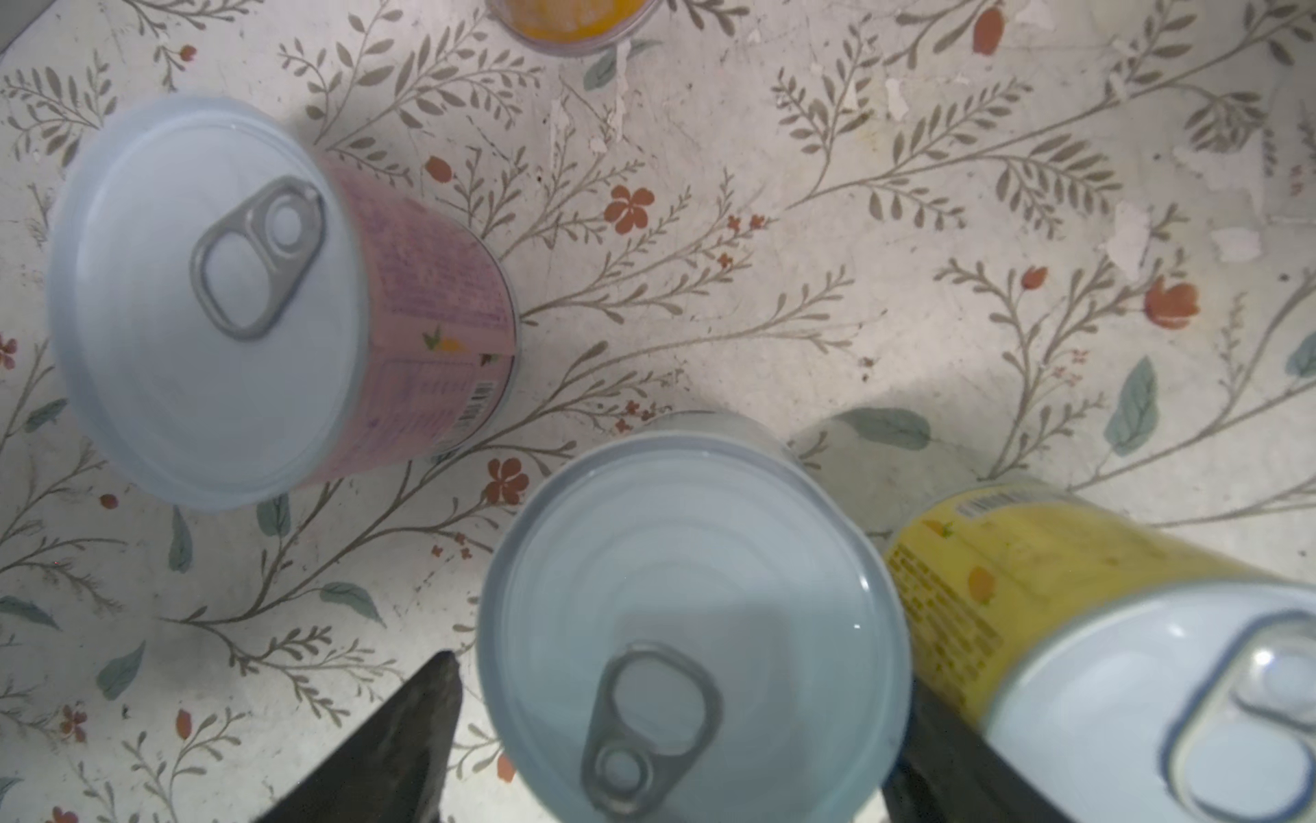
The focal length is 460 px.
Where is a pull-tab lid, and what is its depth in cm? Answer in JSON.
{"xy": [696, 673], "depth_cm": 8.2}
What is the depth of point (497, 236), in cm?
14.4
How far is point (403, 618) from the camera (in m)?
0.159
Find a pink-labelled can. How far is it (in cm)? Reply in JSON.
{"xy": [285, 318], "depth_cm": 8.9}
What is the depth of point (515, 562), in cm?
8.4
